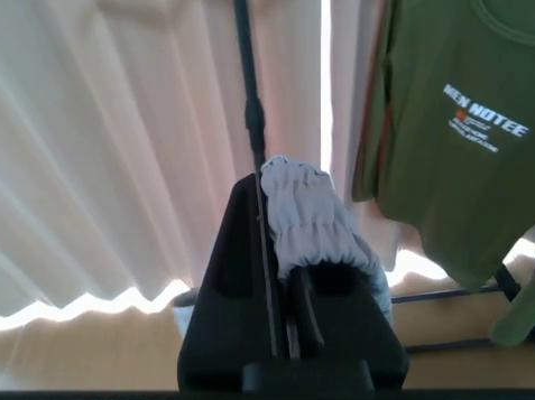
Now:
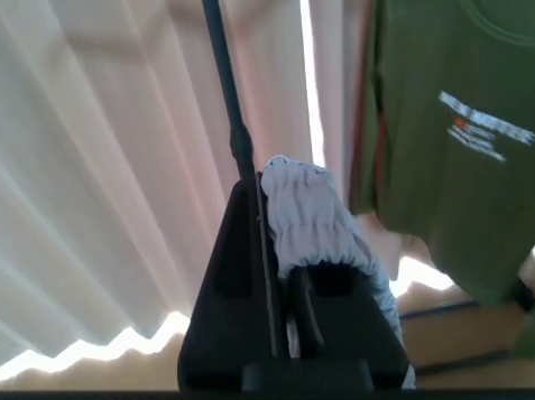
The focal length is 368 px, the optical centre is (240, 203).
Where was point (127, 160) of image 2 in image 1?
[145, 126]
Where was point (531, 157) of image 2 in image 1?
[522, 150]
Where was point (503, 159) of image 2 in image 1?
[496, 151]
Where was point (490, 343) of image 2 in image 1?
[474, 334]
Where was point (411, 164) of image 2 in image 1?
[412, 151]
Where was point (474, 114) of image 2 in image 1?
[474, 107]
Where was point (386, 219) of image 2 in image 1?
[385, 207]
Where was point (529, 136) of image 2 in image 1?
[522, 129]
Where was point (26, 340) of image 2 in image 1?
[38, 290]
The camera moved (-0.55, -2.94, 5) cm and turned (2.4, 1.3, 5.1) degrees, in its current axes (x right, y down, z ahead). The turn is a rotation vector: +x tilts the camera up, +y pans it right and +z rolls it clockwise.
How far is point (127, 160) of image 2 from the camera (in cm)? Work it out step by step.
Match in image 1: (145, 126)
Lens distortion: small
With the camera's turn undone = (145, 126) rotated by (-2.4, -1.3, -5.1) degrees = (131, 151)
Disparity in y = 151 - 160 = -9 px, too small to triangulate
Depth ≈ 77.0 cm
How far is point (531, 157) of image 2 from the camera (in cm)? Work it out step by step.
Match in image 1: (522, 150)
Lens distortion: too large to triangulate
Depth ≈ 52.8 cm
